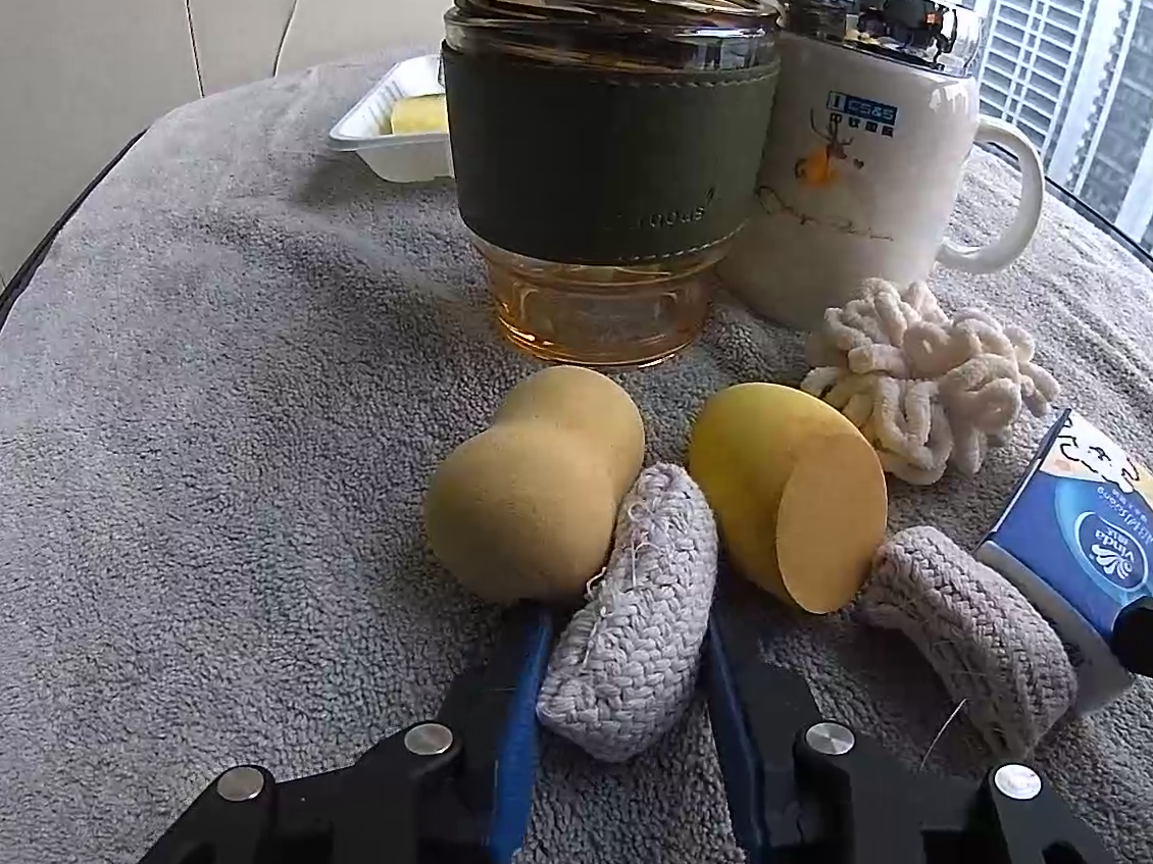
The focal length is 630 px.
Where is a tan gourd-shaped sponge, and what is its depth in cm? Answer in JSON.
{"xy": [533, 487], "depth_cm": 11.1}
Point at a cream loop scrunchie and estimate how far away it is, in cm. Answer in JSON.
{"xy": [926, 390], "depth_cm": 14.3}
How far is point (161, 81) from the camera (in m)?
0.47
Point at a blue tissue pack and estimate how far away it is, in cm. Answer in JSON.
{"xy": [1078, 541], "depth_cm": 11.9}
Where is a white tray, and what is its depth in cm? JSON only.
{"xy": [374, 120], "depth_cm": 28.3}
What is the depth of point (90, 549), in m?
0.13
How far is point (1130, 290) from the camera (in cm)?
27.0
